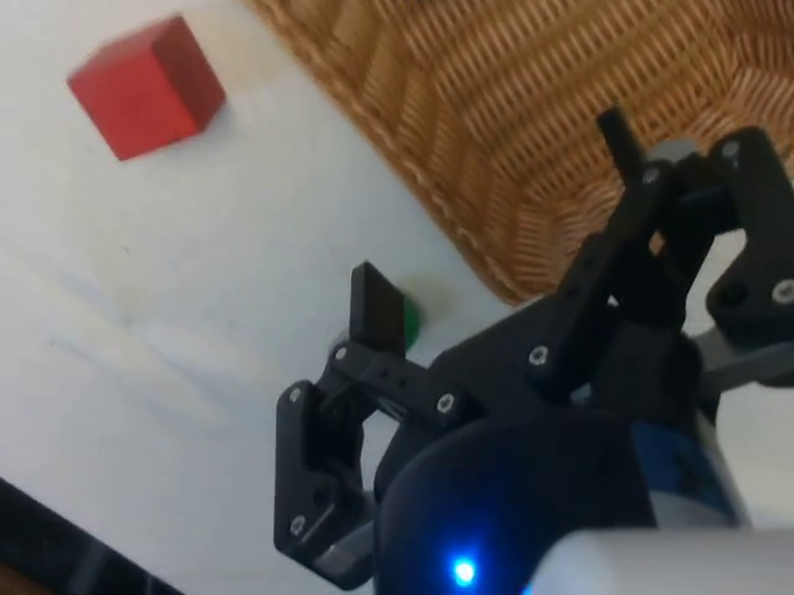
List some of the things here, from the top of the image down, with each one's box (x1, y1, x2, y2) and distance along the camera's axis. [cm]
- brown wicker basket: [248, 0, 794, 302]; 39.3 cm
- red cube: [68, 16, 226, 160]; 36.1 cm
- green round object: [404, 296, 422, 351]; 49.1 cm

